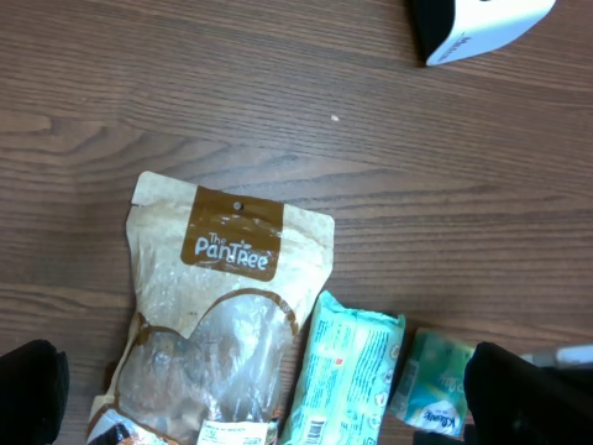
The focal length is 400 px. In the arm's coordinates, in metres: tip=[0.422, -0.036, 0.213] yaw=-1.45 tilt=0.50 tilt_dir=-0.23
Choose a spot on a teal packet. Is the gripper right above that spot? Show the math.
Teal packet: pixel (355, 340)
Where the gripper would land: (203, 275)
Error right in the picture ≈ 0.115 m
Error up in the picture ≈ -0.051 m
Picture right, in the arm's axes = (cos(yaw), sin(yaw)) = (cos(-1.45), sin(-1.45)) = (0.121, -0.993)
Picture up, in the arm's axes = (-sin(yaw), cos(yaw)) = (0.993, 0.121)
Move = error right × picture right + error up × picture up = 0.115 × (0.121, -0.993) + (-0.051) × (0.993, 0.121) = (-0.037, -0.120) m
New position = tip + move = (0.422, -0.036) + (-0.037, -0.120) = (0.385, -0.156) m
Distance to move = √((-0.037)² + (-0.120)²) = 0.126 m
Lined up (within 0.02 m)? 0.126 ≥ 0.02, so no
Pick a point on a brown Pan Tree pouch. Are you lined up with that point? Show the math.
Brown Pan Tree pouch: pixel (234, 252)
Where the gripper would land: (203, 275)
Error right in the picture ≈ 0.022 m
Error up in the picture ≈ 0.015 m
Picture right, in the arm's axes = (cos(yaw), sin(yaw)) = (cos(-1.45), sin(-1.45)) = (0.121, -0.993)
Picture up, in the arm's axes = (-sin(yaw), cos(yaw)) = (0.993, 0.121)
Move = error right × picture right + error up × picture up = 0.022 × (0.121, -0.993) + 0.015 × (0.993, 0.121) = (0.018, -0.020) m
New position = tip + move = (0.422, -0.036) + (0.018, -0.020) = (0.440, -0.056) m
Distance to move = √(0.018² + (-0.020)²) = 0.027 m
Lined up (within 0.02 m)? 0.027 ≥ 0.02, so no
